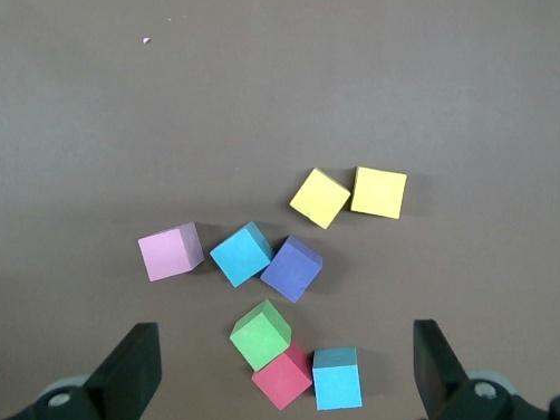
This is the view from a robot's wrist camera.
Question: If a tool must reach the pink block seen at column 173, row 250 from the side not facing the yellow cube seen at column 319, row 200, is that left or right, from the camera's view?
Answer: Left

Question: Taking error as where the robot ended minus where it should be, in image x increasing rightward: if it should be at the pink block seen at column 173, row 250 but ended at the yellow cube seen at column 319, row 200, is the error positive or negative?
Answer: Positive

